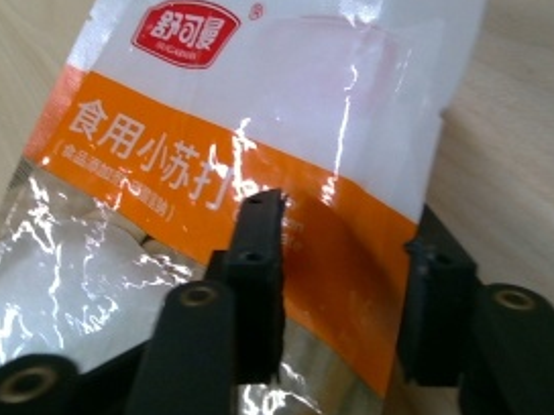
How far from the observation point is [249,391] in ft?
0.283

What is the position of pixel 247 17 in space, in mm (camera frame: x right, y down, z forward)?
(-8, -53, 122)

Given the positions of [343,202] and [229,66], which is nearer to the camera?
[343,202]

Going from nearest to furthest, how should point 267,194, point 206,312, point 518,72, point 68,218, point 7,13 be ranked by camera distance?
point 206,312 → point 267,194 → point 518,72 → point 68,218 → point 7,13

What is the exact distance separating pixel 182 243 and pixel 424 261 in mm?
68

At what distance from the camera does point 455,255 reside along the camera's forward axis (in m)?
0.070

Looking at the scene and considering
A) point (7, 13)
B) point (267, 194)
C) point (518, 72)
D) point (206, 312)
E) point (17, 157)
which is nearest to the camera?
point (206, 312)

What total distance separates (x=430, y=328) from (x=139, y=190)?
0.093m

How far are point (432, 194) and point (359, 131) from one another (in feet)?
0.141

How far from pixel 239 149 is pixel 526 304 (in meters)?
0.076

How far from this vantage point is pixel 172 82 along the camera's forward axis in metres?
0.135

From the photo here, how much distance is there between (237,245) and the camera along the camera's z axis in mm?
75

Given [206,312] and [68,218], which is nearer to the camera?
[206,312]

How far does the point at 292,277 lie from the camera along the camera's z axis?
86 mm

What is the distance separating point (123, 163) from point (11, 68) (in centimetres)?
13.4

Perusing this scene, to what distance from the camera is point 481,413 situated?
61 mm

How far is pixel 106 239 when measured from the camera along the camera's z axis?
0.441 feet

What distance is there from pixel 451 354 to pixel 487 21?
0.315 ft

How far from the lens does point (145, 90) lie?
0.139 metres

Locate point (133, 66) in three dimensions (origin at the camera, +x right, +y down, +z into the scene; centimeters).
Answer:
(-4.7, -4.6, 14.4)

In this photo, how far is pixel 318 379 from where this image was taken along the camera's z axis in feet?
0.265

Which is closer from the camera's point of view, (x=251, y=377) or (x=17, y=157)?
(x=251, y=377)

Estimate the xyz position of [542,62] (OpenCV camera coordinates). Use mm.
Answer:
(69, -38, 112)
